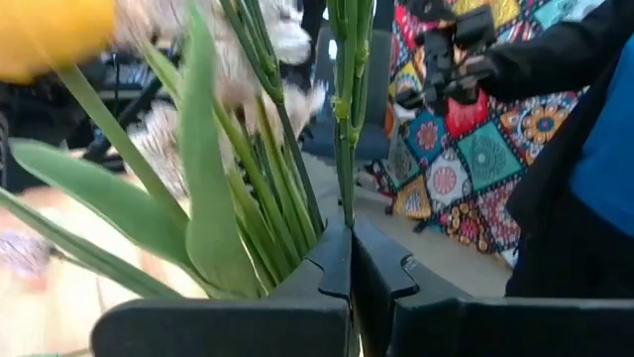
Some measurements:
- what depth is the surface at (437,325) at
In cm, please.
- 4 cm
- So is the surface at (398,224) further from the camera than 130 cm, would you say?
- yes
- What's the range from the camera to the surface at (402,182), in cm?
- 222 cm
- Estimate the camera's range to the surface at (403,179). In cm, please.
- 222 cm
- Let me know the depth of the surface at (477,123). In cm, please.
- 169 cm
